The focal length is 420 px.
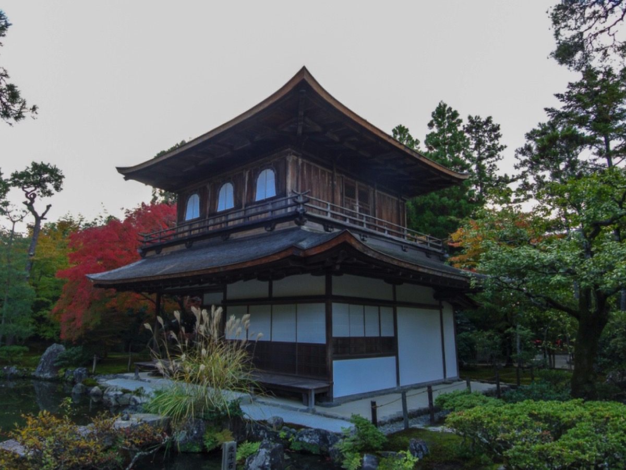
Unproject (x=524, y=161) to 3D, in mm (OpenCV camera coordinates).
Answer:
(11192, -3943, 23173)

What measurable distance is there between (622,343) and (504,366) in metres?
6.10

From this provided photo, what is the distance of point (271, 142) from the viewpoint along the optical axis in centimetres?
1169

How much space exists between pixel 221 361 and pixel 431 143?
67.6 feet

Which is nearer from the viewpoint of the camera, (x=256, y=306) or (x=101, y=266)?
(x=256, y=306)

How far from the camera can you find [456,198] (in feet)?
71.7

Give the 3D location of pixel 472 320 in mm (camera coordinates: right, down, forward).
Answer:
(6336, 3421, 17235)

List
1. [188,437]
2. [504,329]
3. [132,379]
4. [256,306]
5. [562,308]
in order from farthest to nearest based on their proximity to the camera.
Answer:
[504,329] > [132,379] > [256,306] > [562,308] > [188,437]

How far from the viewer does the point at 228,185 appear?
1311cm

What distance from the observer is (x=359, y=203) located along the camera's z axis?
1350cm

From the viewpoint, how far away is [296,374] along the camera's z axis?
366 inches

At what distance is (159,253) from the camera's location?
1425 cm

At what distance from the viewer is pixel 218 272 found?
9.05 metres

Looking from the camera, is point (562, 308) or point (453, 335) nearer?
point (562, 308)

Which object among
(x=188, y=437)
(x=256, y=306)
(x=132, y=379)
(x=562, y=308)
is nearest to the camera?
(x=188, y=437)

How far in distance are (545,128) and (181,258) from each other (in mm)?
19655

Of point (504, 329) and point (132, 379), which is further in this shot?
point (504, 329)

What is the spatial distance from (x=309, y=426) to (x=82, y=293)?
10.8 meters

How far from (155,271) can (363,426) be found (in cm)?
738

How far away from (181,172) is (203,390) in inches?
360

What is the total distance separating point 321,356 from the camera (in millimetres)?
8911

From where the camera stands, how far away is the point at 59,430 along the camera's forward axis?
4.90 metres

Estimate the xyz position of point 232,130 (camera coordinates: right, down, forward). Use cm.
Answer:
(-218, -282, 1115)
